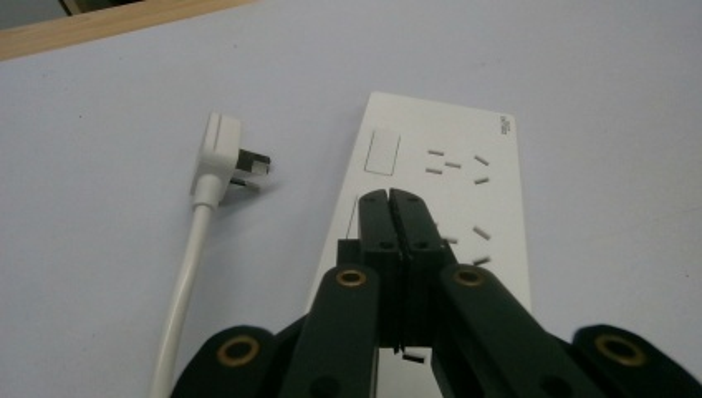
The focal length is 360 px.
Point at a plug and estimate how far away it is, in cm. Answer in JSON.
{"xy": [222, 158], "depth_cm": 16.6}
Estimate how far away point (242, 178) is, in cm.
19.7
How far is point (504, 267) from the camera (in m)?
0.15
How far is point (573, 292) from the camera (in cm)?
16.8
